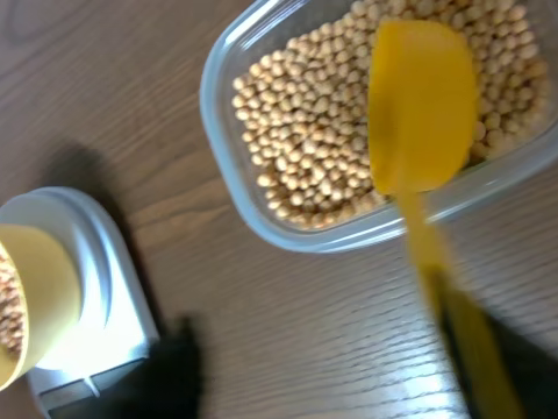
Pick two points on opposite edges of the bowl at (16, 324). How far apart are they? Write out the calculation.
Physical span ≈ 9.9 cm
Endpoints: (16, 226), (16, 378)
Span in pixels = 378 - 226 = 152 px
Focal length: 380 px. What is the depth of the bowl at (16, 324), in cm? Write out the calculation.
Distance = focal length · physical span / span in pixels = 380 · 9.9 / 152 = 24.8 cm
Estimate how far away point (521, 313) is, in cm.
20.5
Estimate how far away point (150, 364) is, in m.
0.07
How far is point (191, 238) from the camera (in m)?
0.28
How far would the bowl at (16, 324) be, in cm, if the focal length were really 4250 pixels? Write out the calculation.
Distance = focal length · physical span / span in pixels = 4250 · 9.9 / 152 = 276.8 cm
